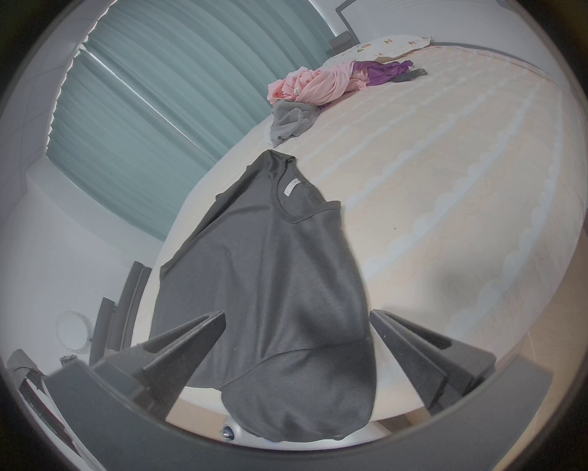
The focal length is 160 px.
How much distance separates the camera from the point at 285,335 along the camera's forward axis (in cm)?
12.6

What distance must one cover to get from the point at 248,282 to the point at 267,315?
6.0cm

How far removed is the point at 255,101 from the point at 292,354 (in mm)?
1692

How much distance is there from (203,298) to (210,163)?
166.1cm

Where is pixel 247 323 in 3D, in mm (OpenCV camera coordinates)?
(-51, 96, 158)

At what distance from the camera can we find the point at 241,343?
0.482ft

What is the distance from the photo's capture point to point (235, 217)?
1.049 ft

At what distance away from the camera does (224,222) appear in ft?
1.127

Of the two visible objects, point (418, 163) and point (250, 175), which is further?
point (250, 175)

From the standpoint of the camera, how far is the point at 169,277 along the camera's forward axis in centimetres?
42.8

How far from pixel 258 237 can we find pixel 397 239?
179 mm

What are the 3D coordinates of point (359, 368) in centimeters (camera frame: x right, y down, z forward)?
(4.4, 8.9, 8.3)

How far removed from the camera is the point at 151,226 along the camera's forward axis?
182.1cm

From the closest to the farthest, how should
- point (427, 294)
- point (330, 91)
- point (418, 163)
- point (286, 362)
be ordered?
point (427, 294) → point (286, 362) → point (418, 163) → point (330, 91)

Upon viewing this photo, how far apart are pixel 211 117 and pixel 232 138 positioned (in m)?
0.289

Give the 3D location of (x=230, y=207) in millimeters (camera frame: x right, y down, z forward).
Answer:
(-150, -67, 360)

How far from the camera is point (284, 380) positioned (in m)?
0.104

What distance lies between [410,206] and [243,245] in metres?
0.229

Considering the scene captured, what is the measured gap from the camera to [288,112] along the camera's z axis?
368 millimetres

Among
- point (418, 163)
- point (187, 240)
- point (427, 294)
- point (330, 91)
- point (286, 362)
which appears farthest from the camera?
point (187, 240)

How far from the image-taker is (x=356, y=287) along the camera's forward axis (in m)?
0.117

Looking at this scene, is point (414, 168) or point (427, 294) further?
point (414, 168)

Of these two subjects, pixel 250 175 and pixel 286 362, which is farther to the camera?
pixel 250 175
